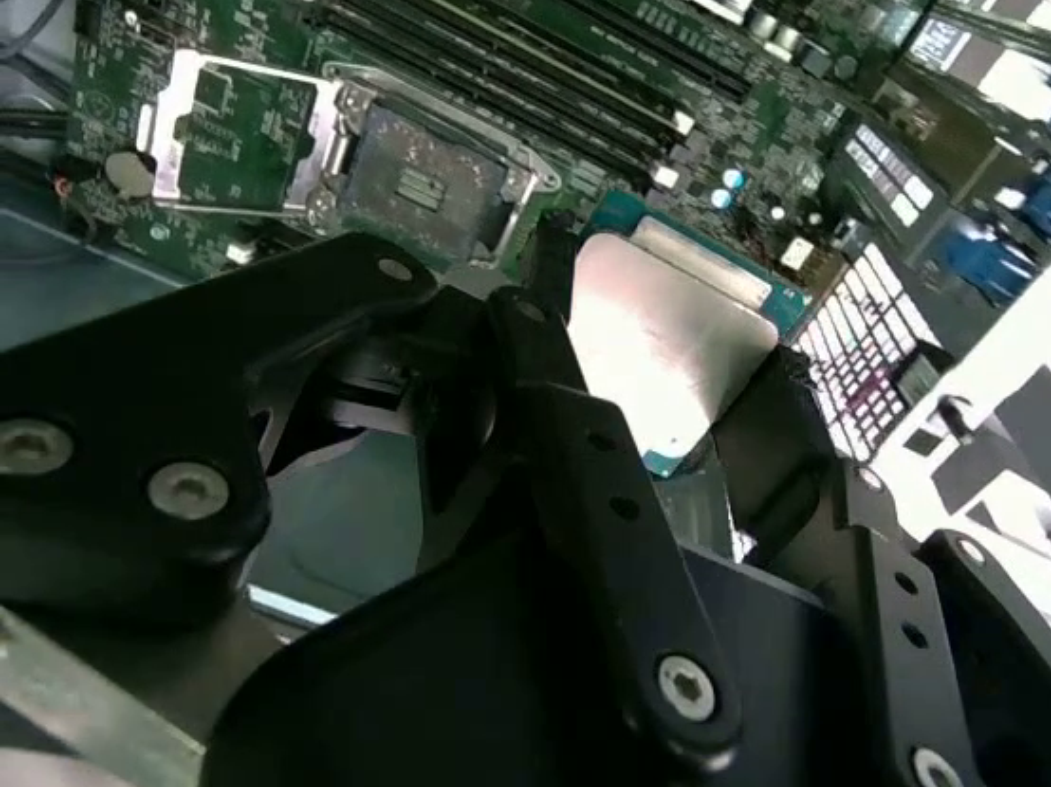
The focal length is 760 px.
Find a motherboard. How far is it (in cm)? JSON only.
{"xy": [431, 86], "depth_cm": 29.5}
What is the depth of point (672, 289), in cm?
13.9
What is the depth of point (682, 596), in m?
0.070
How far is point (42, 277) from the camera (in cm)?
30.8
